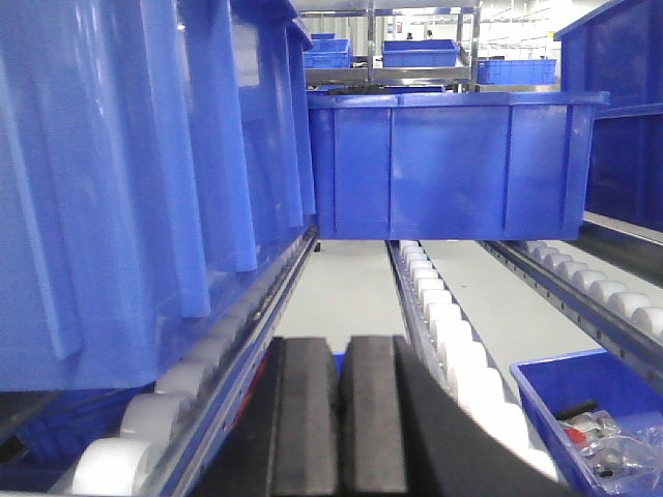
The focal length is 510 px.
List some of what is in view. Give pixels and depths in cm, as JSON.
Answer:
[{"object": "roller tracks", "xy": [447, 320], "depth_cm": 39.0}, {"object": "bin", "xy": [114, 186], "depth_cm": 18.8}]

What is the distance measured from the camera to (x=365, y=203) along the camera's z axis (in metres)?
0.645

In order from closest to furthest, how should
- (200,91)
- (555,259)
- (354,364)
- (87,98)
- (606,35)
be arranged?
1. (354,364)
2. (87,98)
3. (200,91)
4. (555,259)
5. (606,35)

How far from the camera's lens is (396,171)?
0.628 m

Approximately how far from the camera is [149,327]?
0.660 feet

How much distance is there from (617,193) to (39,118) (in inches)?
29.72

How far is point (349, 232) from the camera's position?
627 millimetres

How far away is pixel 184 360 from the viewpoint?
30.0cm

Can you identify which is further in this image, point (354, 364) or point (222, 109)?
point (222, 109)

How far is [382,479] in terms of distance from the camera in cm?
7.1

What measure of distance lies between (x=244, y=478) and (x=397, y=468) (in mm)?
21

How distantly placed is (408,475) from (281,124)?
0.384m

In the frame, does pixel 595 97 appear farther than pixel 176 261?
Yes

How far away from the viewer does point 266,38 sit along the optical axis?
15.04 inches

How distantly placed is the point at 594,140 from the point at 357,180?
417 millimetres

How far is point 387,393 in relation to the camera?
8.8cm

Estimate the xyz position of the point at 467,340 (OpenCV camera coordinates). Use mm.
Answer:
(97, 76, 356)

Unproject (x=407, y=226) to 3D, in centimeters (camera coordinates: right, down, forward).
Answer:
(9.8, -0.6, 63.5)
